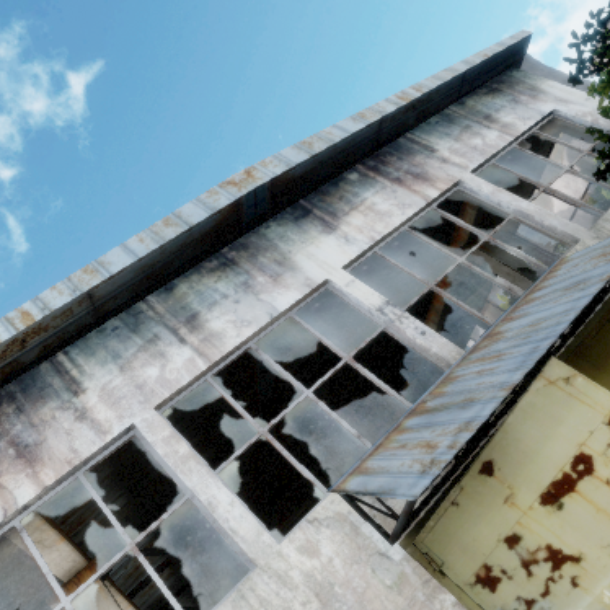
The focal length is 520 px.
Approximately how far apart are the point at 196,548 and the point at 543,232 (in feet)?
49.5

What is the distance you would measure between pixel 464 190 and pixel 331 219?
308cm

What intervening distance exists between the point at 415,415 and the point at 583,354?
121 inches

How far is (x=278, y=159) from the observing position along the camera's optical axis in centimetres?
1040

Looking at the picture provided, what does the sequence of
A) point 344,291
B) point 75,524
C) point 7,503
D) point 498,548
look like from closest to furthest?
point 498,548, point 7,503, point 344,291, point 75,524

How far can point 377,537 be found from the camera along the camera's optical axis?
642 centimetres

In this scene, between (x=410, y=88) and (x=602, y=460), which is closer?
(x=602, y=460)

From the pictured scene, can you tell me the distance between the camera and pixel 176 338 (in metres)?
8.30

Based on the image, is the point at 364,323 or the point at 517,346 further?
the point at 364,323

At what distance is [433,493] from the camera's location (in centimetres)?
674

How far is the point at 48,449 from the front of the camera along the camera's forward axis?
697 centimetres

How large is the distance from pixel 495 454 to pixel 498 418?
71.7 inches

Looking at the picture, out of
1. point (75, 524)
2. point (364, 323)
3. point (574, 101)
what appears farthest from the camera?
point (364, 323)

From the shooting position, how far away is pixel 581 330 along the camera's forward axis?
8651mm

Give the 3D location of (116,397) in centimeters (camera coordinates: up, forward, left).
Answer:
(-137, 755, 281)

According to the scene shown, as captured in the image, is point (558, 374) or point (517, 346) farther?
point (517, 346)

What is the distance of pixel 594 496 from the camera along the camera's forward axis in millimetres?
5286

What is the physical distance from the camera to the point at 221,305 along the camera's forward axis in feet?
28.8

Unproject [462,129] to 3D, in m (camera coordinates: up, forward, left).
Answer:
(4.11, 12.60, -3.65)

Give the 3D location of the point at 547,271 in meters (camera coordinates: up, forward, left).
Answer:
(0.58, 9.46, -4.21)

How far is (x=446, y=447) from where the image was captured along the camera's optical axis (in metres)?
5.68

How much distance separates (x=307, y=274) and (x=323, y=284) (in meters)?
0.34

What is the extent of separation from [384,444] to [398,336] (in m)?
2.21
